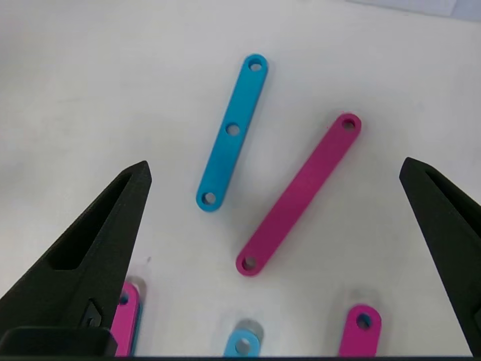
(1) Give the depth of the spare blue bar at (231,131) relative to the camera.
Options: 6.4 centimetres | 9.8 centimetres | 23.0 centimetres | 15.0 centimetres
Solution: 23.0 centimetres
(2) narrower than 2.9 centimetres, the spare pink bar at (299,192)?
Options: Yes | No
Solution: Yes
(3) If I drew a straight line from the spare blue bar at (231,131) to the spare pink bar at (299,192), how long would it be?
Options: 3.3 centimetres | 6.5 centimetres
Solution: 6.5 centimetres
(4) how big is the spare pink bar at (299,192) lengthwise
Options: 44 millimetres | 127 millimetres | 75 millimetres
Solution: 127 millimetres
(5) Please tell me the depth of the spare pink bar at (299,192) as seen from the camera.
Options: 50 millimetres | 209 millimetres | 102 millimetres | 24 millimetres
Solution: 209 millimetres
